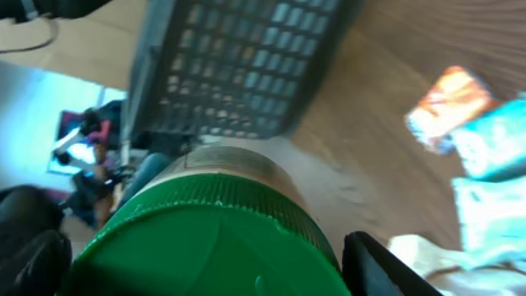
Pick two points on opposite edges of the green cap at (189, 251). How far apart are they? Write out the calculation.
Real size ≈ 5.6 cm
Endpoints: (83, 252), (331, 250)
Size in the image = √((331 - 83)² + (252 - 250)²) = 248 px
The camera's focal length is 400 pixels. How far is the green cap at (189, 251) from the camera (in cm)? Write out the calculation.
Depth = focal length · real size / size in the image = 400 · 5.6 / 248 = 9.0 cm
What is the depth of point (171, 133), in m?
0.62
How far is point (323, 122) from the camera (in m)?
0.61
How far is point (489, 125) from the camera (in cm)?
32.2
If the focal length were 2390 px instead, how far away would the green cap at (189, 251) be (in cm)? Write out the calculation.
Depth = focal length · real size / size in the image = 2390 · 5.6 / 248 = 54.0 cm
